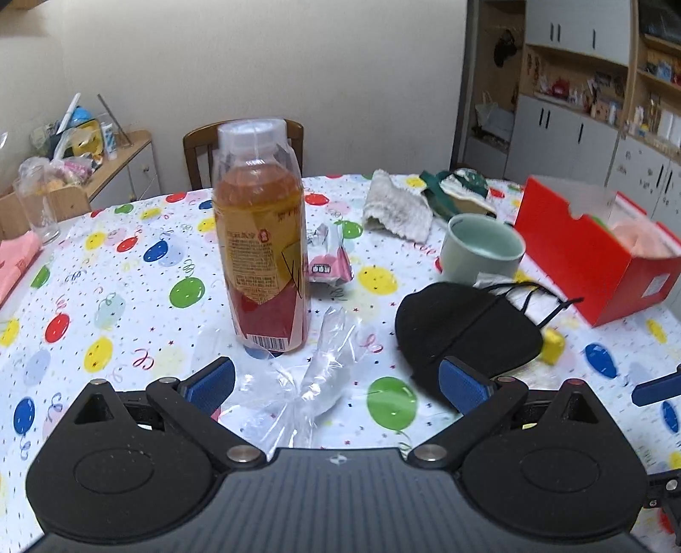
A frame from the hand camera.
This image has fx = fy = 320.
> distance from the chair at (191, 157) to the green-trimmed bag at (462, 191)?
approx 97.2 cm
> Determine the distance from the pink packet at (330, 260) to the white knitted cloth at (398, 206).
Roughly 18.1 cm.
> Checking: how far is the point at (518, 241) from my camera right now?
Its depth is about 29.7 cm.
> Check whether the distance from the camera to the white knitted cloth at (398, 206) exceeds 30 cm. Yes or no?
Yes.
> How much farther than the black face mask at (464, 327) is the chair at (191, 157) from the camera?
I'd say 76.9 cm.
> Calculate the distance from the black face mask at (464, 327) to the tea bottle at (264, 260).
17.0 cm
